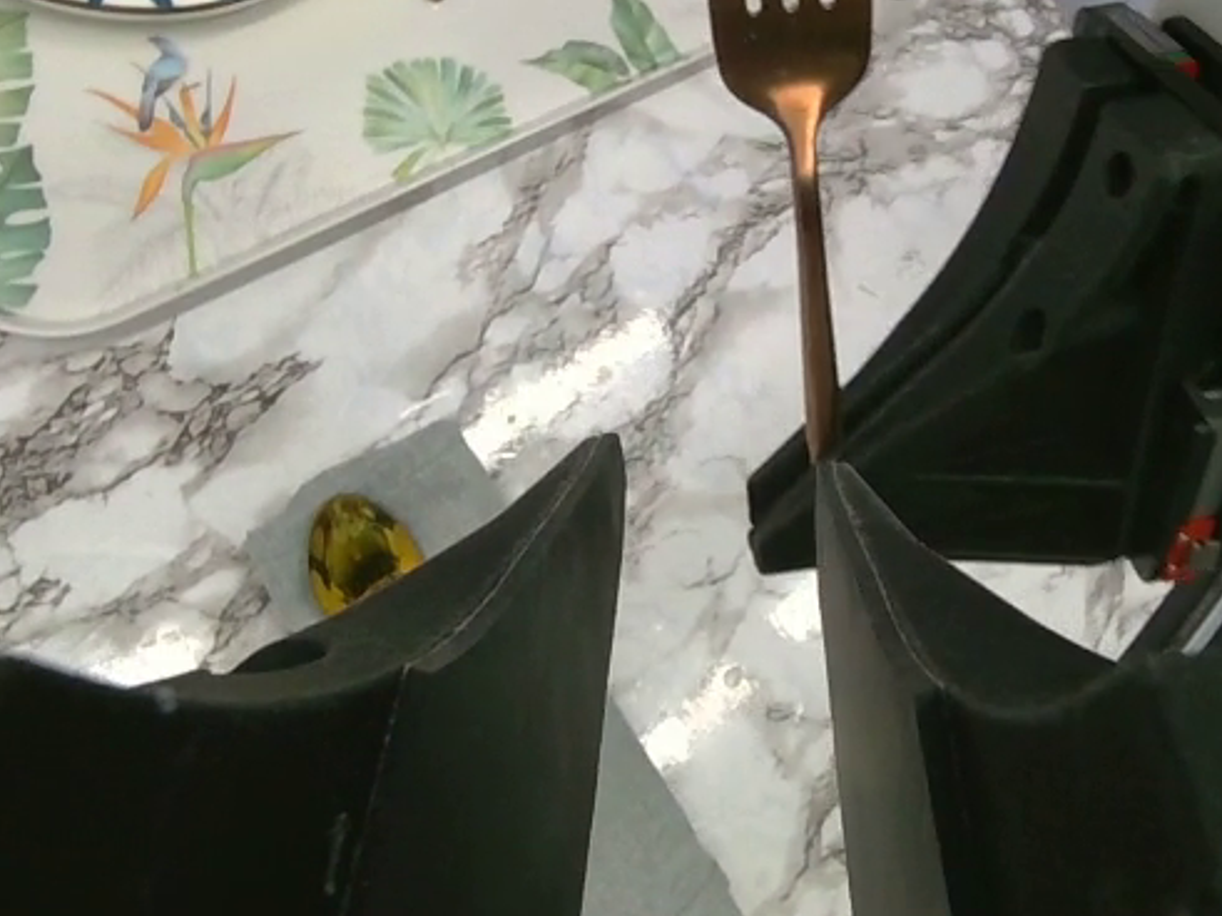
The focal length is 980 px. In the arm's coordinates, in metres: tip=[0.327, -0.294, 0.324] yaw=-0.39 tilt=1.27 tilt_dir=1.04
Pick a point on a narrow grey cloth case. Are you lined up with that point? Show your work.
Narrow grey cloth case: at (655, 892)
Spot straight below the gripper: (439, 639)
Offset right in the image ≈ 0.093 m
Offset up in the image ≈ -0.097 m
Image right, in the arm's axes = (cos(yaw), sin(yaw)) = (cos(-0.39), sin(-0.39)) = (0.925, -0.380)
Image up, in the arm's axes = (-sin(yaw), cos(yaw)) = (0.380, 0.925)
Move = offset right × image right + offset up × image up = 0.093 × (0.925, -0.380) + (-0.097) × (0.380, 0.925) = (0.049, -0.125) m
New position = tip + move = (0.327, -0.294) + (0.049, -0.125) = (0.376, -0.419) m
Distance to move = √(0.049² + (-0.125)²) = 0.134 m
Lined up (within 0.02 m)? 0.134 ≥ 0.02, so no
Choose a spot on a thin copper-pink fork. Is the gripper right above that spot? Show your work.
Thin copper-pink fork: at (787, 58)
Spot straight below the gripper: (439, 639)
Offset right in the image ≈ 0.005 m
Offset up in the image ≈ 0.069 m
Image right, in the arm's axes = (cos(yaw), sin(yaw)) = (cos(-0.39), sin(-0.39)) = (0.925, -0.380)
Image up, in the arm's axes = (-sin(yaw), cos(yaw)) = (0.380, 0.925)
Move = offset right × image right + offset up × image up = 0.005 × (0.925, -0.380) + 0.069 × (0.380, 0.925) = (0.031, 0.062) m
New position = tip + move = (0.327, -0.294) + (0.031, 0.062) = (0.358, -0.232) m
Distance to move = √(0.031² + 0.062²) = 0.069 m
Lined up (within 0.02 m)? 0.069 ≥ 0.02, so no
